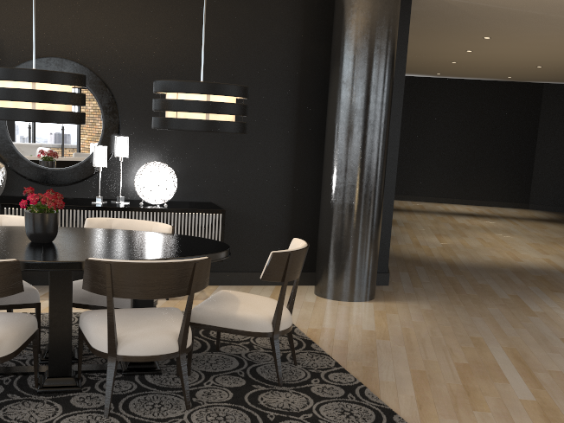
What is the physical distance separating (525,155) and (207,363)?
13.8m

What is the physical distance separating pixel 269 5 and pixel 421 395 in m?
3.90

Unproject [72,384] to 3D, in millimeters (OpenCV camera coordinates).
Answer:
(-1119, 923, 3999)

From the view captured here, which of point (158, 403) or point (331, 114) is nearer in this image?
point (158, 403)

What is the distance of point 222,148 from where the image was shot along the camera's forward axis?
687 cm

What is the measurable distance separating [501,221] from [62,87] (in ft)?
37.2

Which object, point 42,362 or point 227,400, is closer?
point 227,400

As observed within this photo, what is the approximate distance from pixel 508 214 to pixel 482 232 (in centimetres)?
363

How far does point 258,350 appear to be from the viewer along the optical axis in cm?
495

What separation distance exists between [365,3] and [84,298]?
342 cm

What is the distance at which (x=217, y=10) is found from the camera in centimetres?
671

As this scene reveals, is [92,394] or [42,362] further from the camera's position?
[42,362]

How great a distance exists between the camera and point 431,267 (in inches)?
341

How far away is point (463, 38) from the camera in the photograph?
33.4 feet

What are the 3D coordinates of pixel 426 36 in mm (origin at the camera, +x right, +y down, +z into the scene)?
(1878, -2269, 10209)

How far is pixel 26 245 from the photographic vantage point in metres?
4.04

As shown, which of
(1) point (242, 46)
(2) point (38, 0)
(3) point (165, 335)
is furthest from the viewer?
(1) point (242, 46)

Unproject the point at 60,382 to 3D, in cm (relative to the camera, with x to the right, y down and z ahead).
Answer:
(-118, 91, 399)

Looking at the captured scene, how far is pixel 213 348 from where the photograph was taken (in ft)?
16.2

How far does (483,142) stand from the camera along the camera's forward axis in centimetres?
1704

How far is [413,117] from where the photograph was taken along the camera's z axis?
56.2 ft

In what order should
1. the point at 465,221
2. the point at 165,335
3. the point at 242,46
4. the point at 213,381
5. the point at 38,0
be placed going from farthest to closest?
1. the point at 465,221
2. the point at 242,46
3. the point at 38,0
4. the point at 213,381
5. the point at 165,335

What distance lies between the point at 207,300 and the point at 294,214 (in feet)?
9.09
